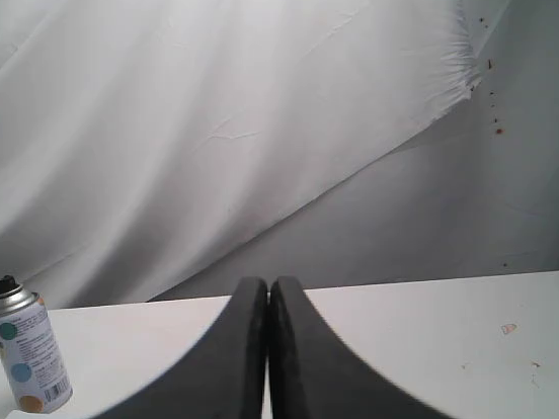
Which is closest to the camera between the spray can seen at <27, 353> and the spot at <345, 140>?
the spray can seen at <27, 353>
Which of the spot at <478, 218> and the spot at <370, 400> is the camera farther from?
the spot at <478, 218>
Looking at this photo, what's the depth of the spot at <477, 172> in millimetres? No need to be exact.
~908 mm
how far away is the spot at <288, 405> from the camera in this shot
Report lengths in millimetres. No need to be exact.
~70 mm
camera to the spot at <416, 148> distance pls
Report lengths in millimetres. No need to be exact.
~910 mm
how far away is the spot at <93, 263> from the camera in this shot
Report lengths in millimetres. No need to be exact.
~1101 mm
